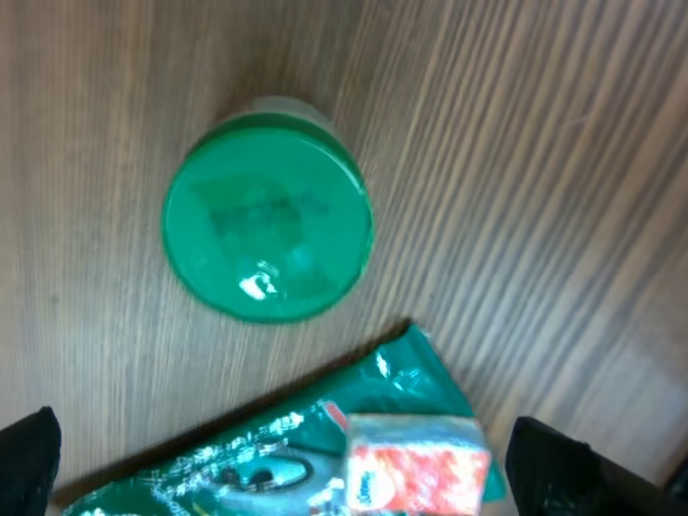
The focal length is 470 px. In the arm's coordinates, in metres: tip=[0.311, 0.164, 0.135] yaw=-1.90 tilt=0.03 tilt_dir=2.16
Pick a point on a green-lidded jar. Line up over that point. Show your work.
Green-lidded jar: pixel (267, 231)
Going straight down, the gripper lands at: (287, 289)
Gap right in the picture ≈ -0.006 m
Gap up in the picture ≈ 0.019 m
Picture right, in the arm's axes = (cos(yaw), sin(yaw)) = (cos(-1.90), sin(-1.90)) = (-0.323, -0.946)
Picture up, in the arm's axes = (-sin(yaw), cos(yaw)) = (0.946, -0.323)
Move = gap right × picture right + gap up × picture up = -0.006 × (-0.323, -0.946) + 0.019 × (0.946, -0.323) = (0.020, 0.000) m
New position = tip + move = (0.311, 0.164) + (0.020, 0.000) = (0.331, 0.164) m
Length of the move = √(0.020² + 0.000²) = 0.02000 m
Lined up already (within 0.02 m)? 0.02000 ≥ 0.02, so no
